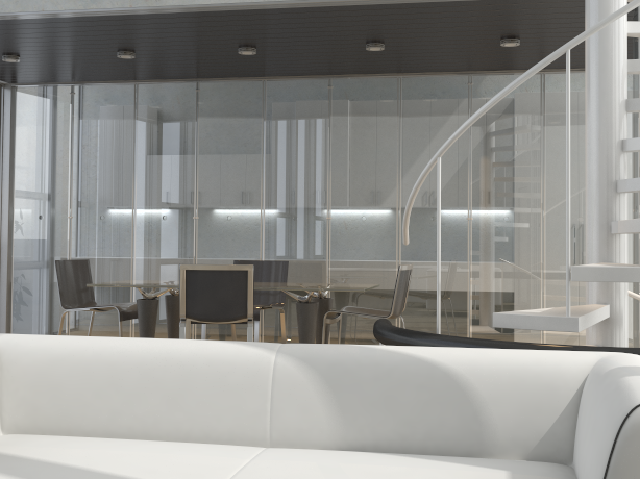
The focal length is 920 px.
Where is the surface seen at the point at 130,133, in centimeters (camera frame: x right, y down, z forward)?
(-191, -107, 929)

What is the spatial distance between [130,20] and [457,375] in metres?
4.49

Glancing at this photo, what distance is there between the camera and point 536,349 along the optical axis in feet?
11.7

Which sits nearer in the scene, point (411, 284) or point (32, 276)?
point (411, 284)

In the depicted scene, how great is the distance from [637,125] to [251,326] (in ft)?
9.98

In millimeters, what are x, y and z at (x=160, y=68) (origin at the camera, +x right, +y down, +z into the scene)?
(-1484, -1591, 8524)

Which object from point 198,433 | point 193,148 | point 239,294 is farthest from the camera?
point 193,148

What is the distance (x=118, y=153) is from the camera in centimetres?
930

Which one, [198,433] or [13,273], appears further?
[13,273]

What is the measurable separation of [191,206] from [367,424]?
6.19 meters

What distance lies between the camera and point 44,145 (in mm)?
9431

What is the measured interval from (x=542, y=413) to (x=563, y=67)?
585 cm

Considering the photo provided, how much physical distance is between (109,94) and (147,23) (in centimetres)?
268

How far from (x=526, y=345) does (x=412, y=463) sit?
90 cm

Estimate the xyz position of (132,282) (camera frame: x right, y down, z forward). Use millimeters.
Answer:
(-1562, 360, 7734)

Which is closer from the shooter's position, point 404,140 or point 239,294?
point 239,294

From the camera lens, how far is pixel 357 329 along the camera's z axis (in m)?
8.80

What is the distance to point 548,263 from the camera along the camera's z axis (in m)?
8.49

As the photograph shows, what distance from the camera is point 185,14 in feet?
21.3

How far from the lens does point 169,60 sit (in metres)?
8.18

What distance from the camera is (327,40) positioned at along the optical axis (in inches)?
286

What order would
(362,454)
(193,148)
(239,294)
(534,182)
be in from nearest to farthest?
(362,454), (239,294), (534,182), (193,148)

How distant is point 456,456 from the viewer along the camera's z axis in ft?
10.2
